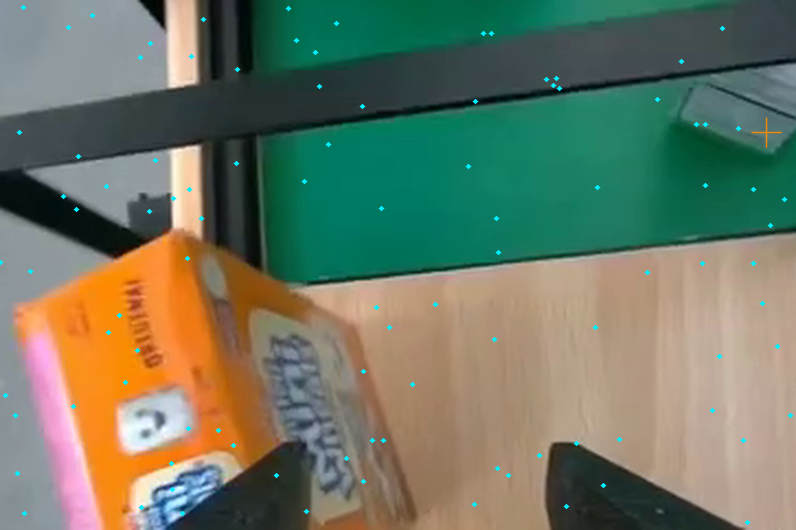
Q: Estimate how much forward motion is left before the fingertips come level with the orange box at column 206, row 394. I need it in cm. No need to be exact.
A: 2 cm
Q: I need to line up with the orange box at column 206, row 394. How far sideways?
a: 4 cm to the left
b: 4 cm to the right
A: a
